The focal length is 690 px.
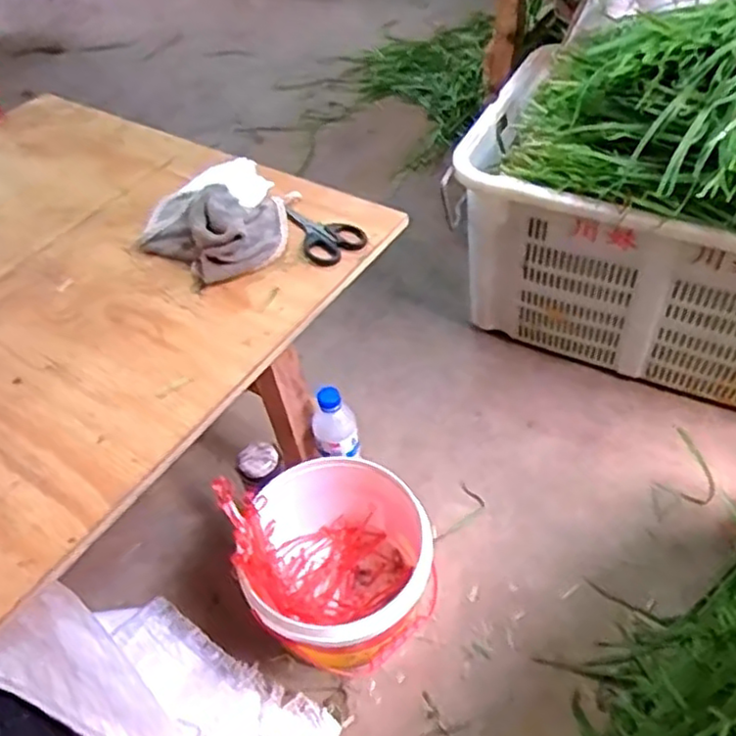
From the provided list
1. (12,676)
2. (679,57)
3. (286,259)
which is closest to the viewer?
(12,676)

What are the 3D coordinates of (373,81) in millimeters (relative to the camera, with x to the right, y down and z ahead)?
(17, -889, 2148)

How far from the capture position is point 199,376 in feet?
1.900

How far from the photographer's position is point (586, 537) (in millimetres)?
1039

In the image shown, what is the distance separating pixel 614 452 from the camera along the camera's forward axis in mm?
1130

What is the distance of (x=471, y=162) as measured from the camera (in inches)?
41.69

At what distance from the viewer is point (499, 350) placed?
1.328 m

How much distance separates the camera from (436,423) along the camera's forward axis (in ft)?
3.974

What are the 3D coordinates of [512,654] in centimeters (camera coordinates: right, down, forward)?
(19.5, 38.7, 93.5)

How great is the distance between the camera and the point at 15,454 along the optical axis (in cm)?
54.8

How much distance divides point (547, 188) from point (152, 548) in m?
0.791

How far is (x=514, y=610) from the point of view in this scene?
0.976 metres

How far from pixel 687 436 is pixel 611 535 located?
0.774 feet

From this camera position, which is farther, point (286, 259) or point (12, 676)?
point (286, 259)

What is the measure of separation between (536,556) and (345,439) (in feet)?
1.108

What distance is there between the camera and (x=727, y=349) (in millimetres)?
1086

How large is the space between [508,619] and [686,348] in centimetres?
52.2

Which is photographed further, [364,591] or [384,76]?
[384,76]

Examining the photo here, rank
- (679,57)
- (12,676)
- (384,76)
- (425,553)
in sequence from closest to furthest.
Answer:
(12,676), (425,553), (679,57), (384,76)

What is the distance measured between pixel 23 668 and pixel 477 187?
85.0 cm

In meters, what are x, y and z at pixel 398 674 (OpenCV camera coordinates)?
(0.041, 0.406, 0.915)

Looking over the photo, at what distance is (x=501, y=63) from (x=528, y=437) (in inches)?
40.44
